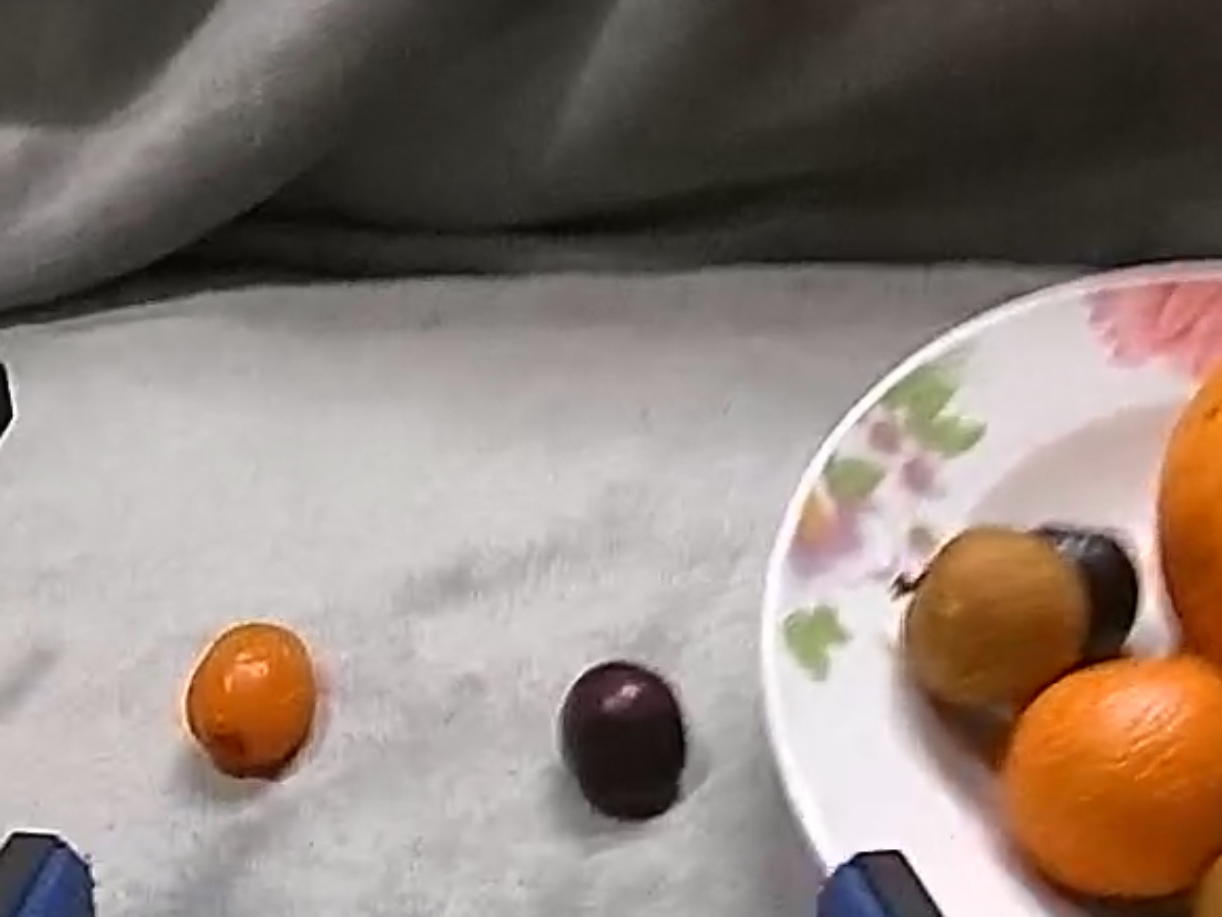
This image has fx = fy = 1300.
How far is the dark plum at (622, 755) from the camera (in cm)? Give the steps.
Real size: about 2.5 cm
Edges: (622, 663), (622, 817)
Size in the image = 817 - 663 = 154 px
Depth = focal length * real size / size in the image = 1300 * 2.5 / 154 = 21.1 cm
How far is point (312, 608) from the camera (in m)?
0.267
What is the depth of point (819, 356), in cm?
28.3
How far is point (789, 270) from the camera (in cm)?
31.3
